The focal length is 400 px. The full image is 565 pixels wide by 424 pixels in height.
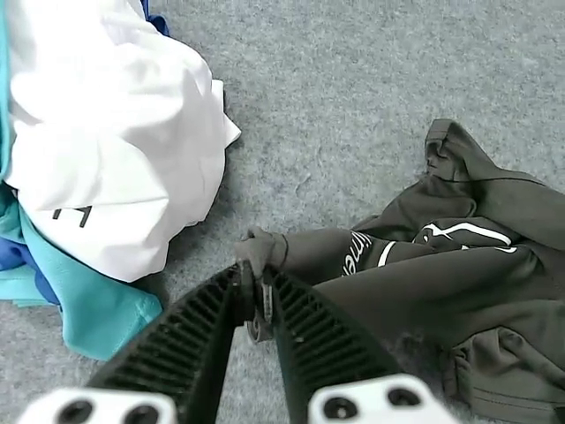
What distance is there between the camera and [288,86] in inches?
14.53

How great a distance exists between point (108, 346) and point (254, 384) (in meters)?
0.113

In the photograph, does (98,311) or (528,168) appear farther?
(528,168)

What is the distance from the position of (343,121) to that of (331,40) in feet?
0.293

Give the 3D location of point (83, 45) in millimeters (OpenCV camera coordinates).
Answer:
(-102, -88, 218)

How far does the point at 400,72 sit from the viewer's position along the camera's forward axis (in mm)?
379

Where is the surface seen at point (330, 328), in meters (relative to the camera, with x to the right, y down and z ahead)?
(0.014, 0.030, 0.099)

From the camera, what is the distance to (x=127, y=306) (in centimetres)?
28.5

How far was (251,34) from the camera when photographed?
1.269 ft

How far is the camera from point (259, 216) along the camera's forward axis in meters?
0.325

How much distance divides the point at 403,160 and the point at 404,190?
34mm

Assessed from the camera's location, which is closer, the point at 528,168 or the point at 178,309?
the point at 178,309

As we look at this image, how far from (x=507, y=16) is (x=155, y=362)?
0.477 meters

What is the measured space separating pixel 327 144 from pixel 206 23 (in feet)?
0.554

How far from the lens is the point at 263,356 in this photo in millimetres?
317

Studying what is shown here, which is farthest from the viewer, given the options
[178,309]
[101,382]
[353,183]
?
[353,183]

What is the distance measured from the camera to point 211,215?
0.330 metres

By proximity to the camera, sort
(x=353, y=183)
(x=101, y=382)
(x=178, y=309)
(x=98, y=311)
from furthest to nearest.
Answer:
(x=353, y=183) > (x=98, y=311) > (x=178, y=309) > (x=101, y=382)

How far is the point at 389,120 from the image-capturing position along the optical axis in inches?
14.28

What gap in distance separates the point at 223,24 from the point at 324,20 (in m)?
0.099

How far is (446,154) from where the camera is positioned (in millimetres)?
318

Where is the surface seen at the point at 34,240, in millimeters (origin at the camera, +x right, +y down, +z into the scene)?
(-135, 19, 229)
